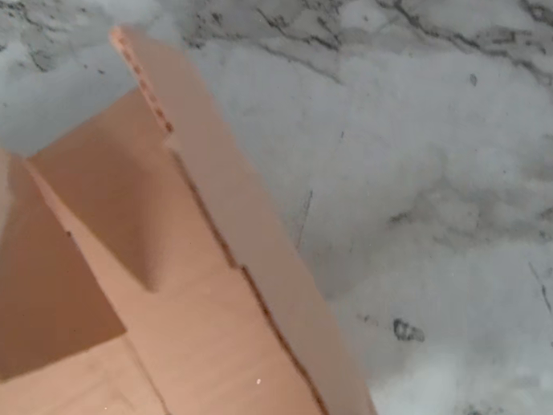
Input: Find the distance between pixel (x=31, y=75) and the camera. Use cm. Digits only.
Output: 17
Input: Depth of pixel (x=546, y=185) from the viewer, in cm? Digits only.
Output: 14
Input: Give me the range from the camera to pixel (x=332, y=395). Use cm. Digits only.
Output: 9
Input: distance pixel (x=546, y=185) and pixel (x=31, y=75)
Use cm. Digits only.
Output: 15
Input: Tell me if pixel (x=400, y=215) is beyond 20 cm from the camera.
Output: no
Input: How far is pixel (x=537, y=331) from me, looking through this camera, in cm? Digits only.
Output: 14
